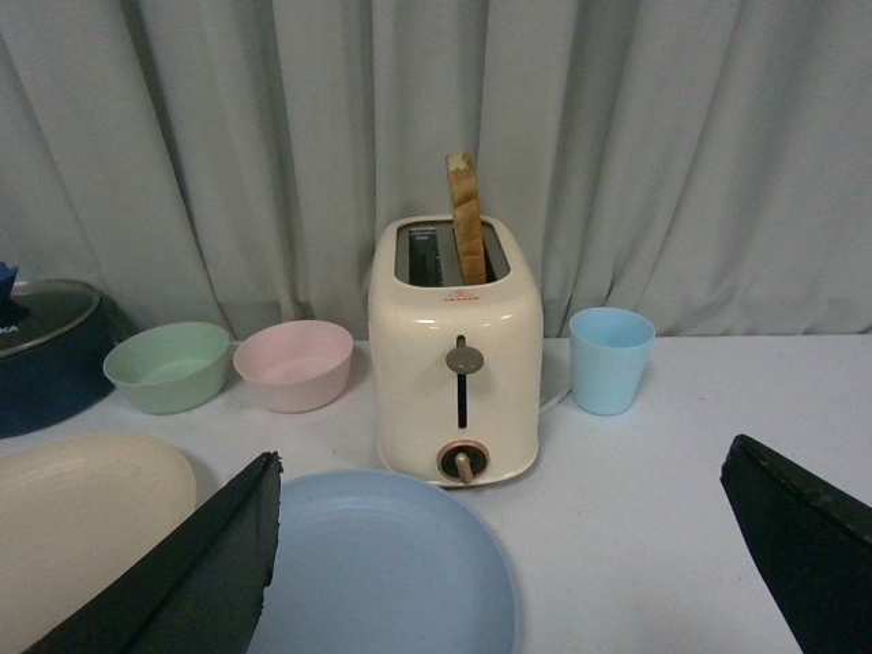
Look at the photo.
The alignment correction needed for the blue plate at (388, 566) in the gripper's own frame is 1.6 inches to the left and 10.0 inches down.
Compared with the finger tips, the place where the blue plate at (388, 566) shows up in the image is lower.
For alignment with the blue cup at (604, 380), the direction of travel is right.
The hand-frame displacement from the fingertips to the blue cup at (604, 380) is 5.5 inches to the right, 8.3 inches down and 12.8 inches forward.
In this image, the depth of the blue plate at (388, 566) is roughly 14.6 inches.
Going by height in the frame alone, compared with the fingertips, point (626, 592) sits lower.
